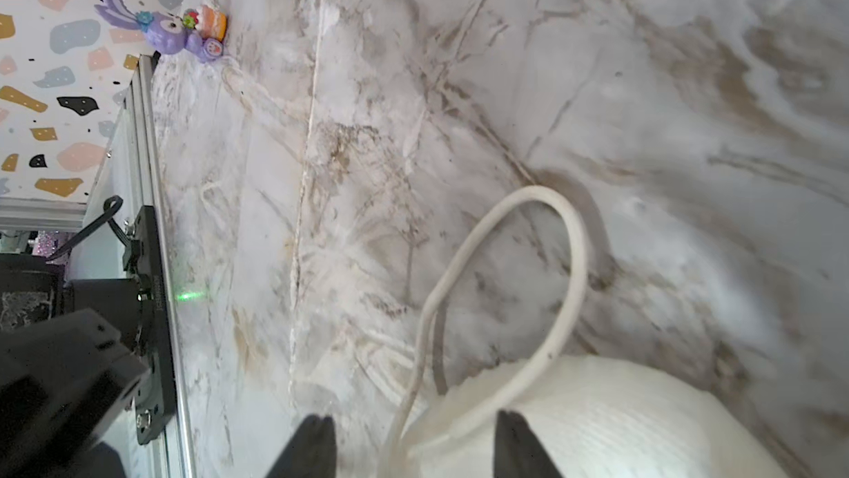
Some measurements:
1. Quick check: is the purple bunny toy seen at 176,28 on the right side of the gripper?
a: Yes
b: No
b
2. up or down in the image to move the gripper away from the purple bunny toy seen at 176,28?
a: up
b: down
b
